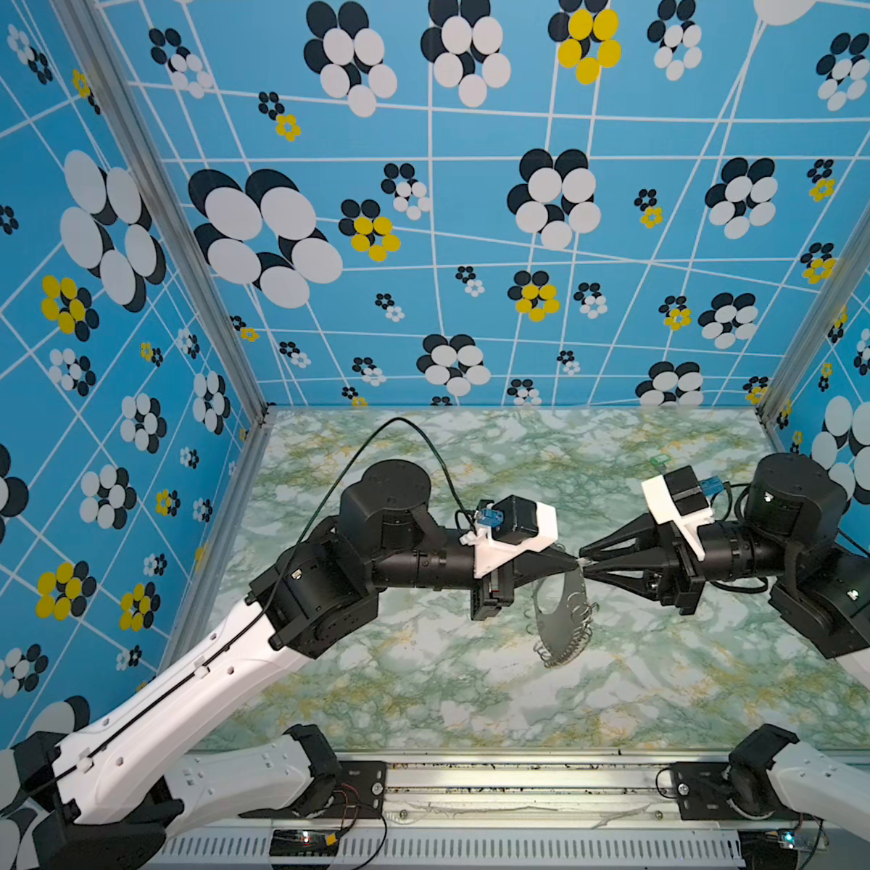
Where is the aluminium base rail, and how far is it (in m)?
(599, 815), 0.733 m
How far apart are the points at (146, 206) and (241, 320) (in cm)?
26.0
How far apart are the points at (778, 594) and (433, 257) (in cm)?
79.4
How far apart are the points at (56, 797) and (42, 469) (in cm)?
40.2
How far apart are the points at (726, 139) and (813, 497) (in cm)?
66.8
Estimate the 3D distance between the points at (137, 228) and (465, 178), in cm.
52.9
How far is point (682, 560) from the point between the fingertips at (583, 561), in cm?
9.4
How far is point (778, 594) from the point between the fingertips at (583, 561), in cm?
17.4
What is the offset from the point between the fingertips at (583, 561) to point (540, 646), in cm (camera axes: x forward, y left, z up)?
12.2, 2.9, -12.8
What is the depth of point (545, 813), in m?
0.74
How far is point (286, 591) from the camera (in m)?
0.43
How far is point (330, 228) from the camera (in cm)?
94.1
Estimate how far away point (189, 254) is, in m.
0.94
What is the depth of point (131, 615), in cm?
83.8
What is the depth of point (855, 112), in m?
0.80
